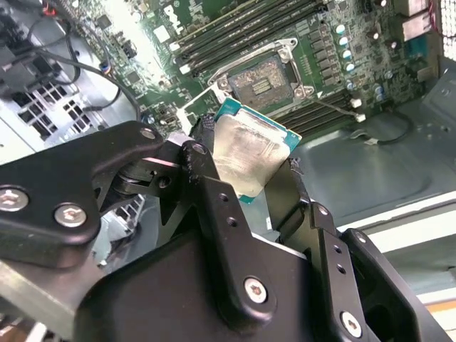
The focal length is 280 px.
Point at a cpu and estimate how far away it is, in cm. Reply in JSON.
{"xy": [249, 154], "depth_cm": 14.7}
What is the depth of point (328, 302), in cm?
7.1
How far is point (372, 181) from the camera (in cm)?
26.4
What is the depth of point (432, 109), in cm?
25.9
